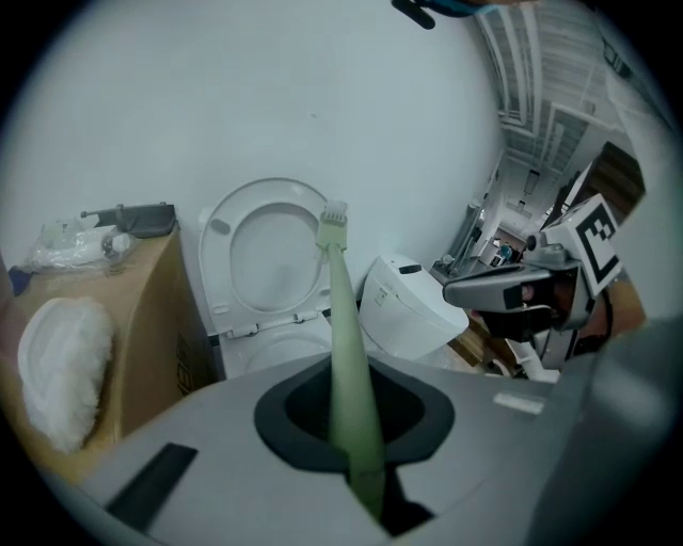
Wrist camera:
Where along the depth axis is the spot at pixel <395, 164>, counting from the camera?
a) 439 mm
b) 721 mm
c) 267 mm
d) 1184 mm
b
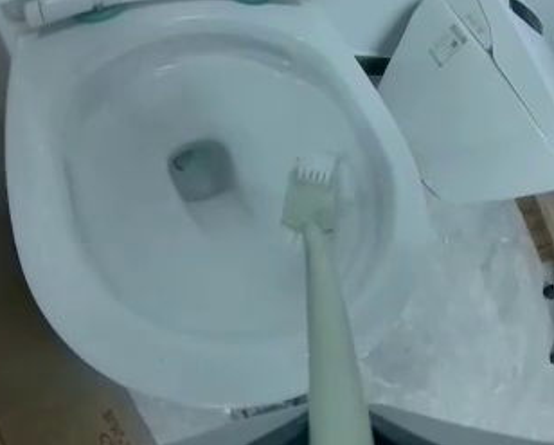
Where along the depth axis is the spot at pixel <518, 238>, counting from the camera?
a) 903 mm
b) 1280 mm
a
